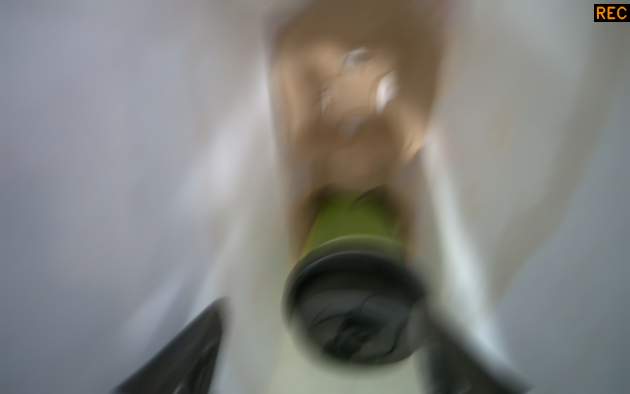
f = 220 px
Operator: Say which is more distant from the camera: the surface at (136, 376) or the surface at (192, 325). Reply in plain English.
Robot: Looks like the surface at (192, 325).
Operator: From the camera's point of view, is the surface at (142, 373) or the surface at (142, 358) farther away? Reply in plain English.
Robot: Looks like the surface at (142, 358).
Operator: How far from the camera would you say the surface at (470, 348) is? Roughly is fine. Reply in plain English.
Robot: That's 7cm.
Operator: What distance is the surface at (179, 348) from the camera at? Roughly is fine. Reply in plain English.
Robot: The surface at (179, 348) sits about 7cm away.
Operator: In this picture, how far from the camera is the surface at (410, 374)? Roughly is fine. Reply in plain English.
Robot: Roughly 19cm from the viewpoint.
